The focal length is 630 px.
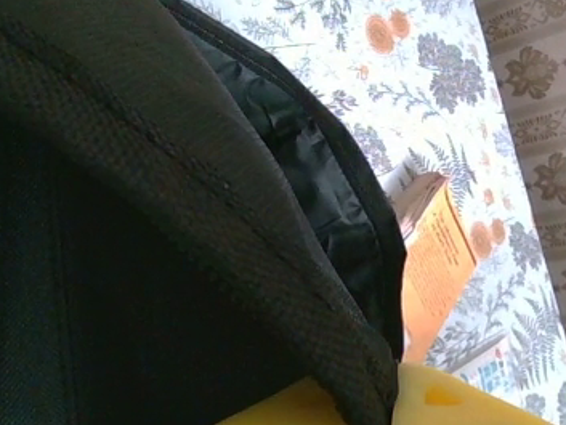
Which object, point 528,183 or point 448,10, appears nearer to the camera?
point 448,10

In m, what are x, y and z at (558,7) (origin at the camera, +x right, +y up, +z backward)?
(0.334, 0.249, -0.707)

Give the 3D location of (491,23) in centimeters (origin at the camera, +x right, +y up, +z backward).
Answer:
(27.1, 24.7, -77.3)

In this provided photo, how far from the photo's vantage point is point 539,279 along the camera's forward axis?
714mm

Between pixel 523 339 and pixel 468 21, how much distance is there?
372 mm

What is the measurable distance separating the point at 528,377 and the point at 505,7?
0.45 meters

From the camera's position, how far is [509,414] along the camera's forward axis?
73 millimetres

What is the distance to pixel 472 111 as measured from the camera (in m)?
0.67

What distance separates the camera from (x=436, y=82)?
635 mm

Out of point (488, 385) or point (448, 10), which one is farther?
point (448, 10)

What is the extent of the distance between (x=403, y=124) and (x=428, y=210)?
96mm

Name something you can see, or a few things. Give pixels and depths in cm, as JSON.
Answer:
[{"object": "book", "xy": [430, 267], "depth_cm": 53.5}]

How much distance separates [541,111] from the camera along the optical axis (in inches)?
29.67

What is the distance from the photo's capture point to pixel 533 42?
74.0cm

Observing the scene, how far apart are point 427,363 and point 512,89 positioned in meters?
0.41

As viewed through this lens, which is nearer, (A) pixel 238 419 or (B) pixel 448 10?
(A) pixel 238 419

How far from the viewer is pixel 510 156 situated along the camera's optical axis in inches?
28.32

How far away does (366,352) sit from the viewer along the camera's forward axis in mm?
74
